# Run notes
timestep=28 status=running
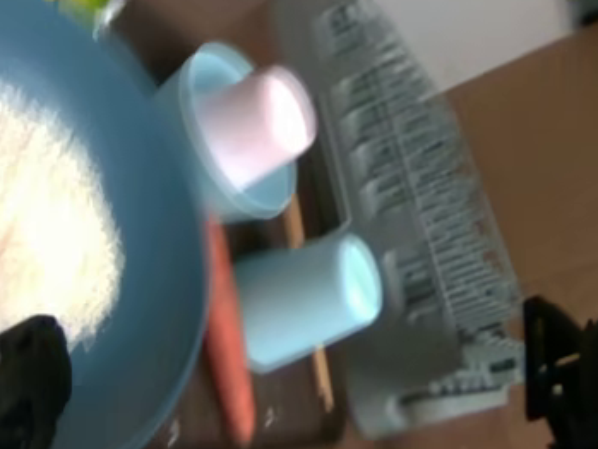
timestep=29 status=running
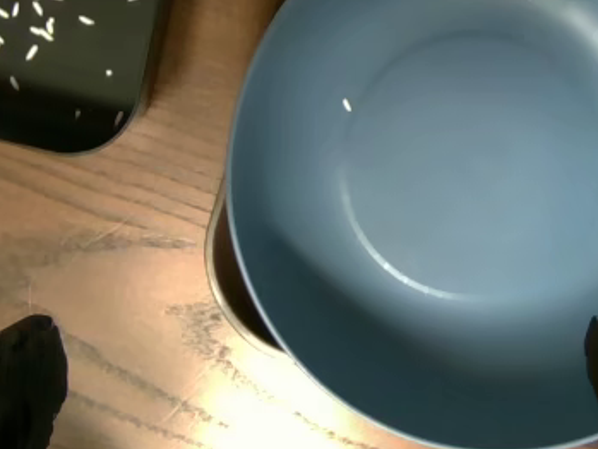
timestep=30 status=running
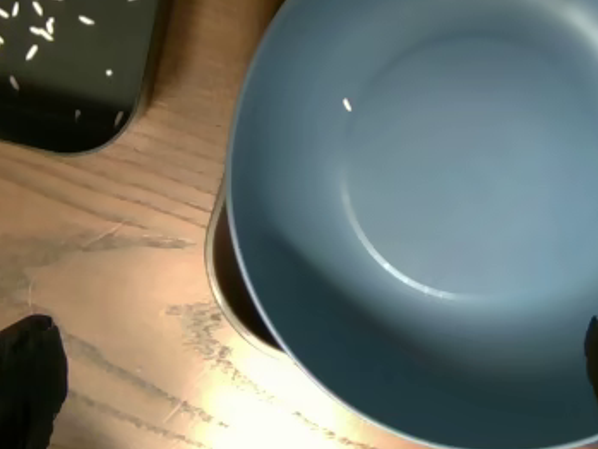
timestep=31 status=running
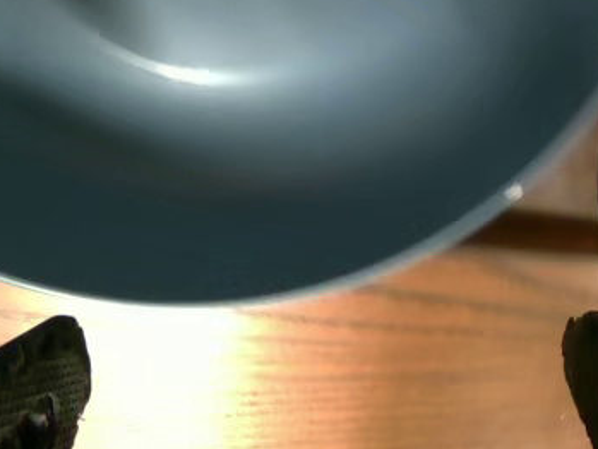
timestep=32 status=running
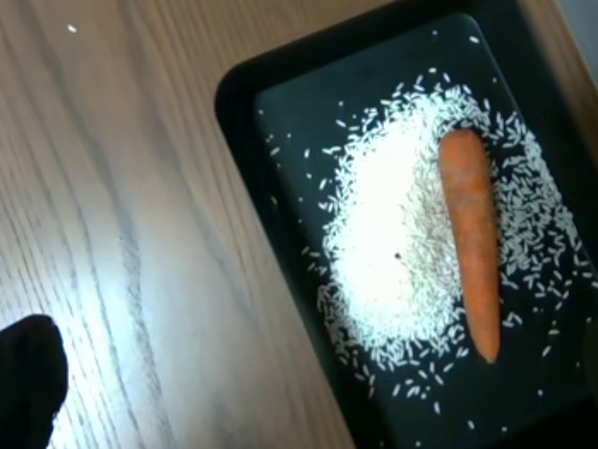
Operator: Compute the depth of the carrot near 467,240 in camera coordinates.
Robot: It's about 32.6 cm away.
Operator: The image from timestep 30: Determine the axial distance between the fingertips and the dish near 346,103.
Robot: That'd be 15.0 cm.
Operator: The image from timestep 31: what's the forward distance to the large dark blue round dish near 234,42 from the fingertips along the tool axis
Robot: 8.2 cm or so.
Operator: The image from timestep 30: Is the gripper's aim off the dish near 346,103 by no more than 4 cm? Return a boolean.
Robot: true
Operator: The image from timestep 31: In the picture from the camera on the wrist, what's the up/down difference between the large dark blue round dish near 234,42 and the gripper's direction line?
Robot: Go 3.0 cm up.
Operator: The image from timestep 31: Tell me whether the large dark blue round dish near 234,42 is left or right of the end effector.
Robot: Left!
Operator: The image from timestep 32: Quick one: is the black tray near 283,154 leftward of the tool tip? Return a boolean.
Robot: true
